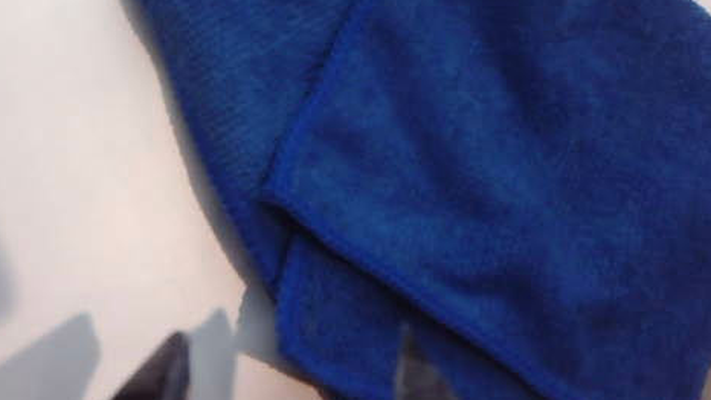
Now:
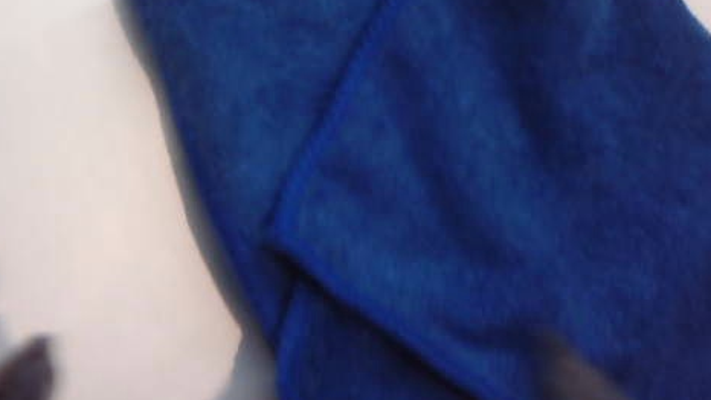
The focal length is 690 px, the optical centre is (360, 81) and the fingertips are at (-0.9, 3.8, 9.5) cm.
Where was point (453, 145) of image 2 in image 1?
[440, 108]
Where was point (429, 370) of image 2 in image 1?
[421, 313]
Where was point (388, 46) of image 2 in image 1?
[374, 17]
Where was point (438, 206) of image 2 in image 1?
[427, 164]
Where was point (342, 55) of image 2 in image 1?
[331, 27]
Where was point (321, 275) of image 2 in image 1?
[316, 228]
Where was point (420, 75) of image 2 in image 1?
[406, 44]
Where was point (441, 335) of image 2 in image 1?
[432, 282]
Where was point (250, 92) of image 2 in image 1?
[245, 63]
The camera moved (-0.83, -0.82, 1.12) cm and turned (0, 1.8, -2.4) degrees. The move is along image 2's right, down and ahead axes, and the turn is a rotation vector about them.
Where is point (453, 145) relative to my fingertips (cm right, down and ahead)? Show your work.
Same point in image 1: (440, 108)
Lens distortion: small
Without the rotation = (440, 108) rotated by (0, -1.8, 2.4) degrees = (417, 111)
Disparity in x = 417 - 453 = -36 px
Pixels from centre = 417 - 360 = 57 px
Depth = (focal length * move right - pixels from centre * move ahead) / disparity = (690 * (-0.83) - 57 * 1.12) / (-36) = (-572.7 - 63.84) / (-36) = -636.54 / (-36) = 17.7 cm
Right of the camera = (x - centre x) * depth / focal length = (453 - 360) * 17.7 / 690 = 2.4 cm
Down from the camera = (y - centre y) * depth / focal length = (145 - 81) * 17.7 / 690 = 1.6 cm
Offset = (right, down, depth) - fingertips = (2.4, 1.6, 17.7) - (-0.9, 3.8, 9.5) = (3.3, -2.2, 8.2) cm
Between the fingers? no
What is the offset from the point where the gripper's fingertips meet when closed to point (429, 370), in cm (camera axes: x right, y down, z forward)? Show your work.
Same point in image 1: (421, 313)
Lens distortion: small
Without the rotation = (421, 313) rotated by (0, -1.8, 2.4) degrees = (389, 314)
Disparity in y = 314 - 370 = -56 px
Pixels from centre = 314 - 81 = 233 px
Depth = (focal length * move down - pixels from centre * move ahead) / disparity = (690 * (-0.82) - 233 * 1.12) / (-56) = (-565.8 - 260.96) / (-56) = -826.76 / (-56) = 14.8 cm
Right of the camera = (x - centre x) * depth / focal length = (429 - 360) * 14.8 / 690 = 1.5 cm
Down from the camera = (y - centre y) * depth / focal length = (370 - 81) * 14.8 / 690 = 6.2 cm
Offset = (right, down, depth) - fingertips = (1.5, 6.2, 14.8) - (-0.9, 3.8, 9.5) = (2.4, 2.4, 5.3) cm
Between the fingers? no
